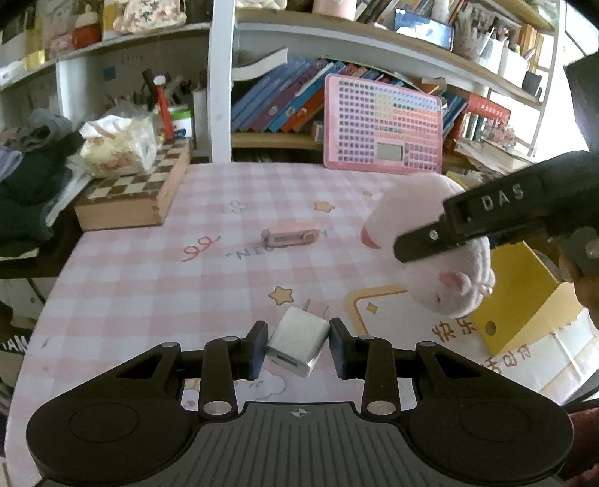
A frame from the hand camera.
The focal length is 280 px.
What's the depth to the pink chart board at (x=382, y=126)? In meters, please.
0.563 metres
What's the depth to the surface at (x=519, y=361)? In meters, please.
0.241 metres
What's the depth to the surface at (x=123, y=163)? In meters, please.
0.352 metres
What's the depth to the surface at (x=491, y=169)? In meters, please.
0.524 metres
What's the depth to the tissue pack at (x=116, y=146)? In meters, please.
0.334 metres
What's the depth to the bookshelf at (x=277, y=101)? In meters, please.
0.563 metres
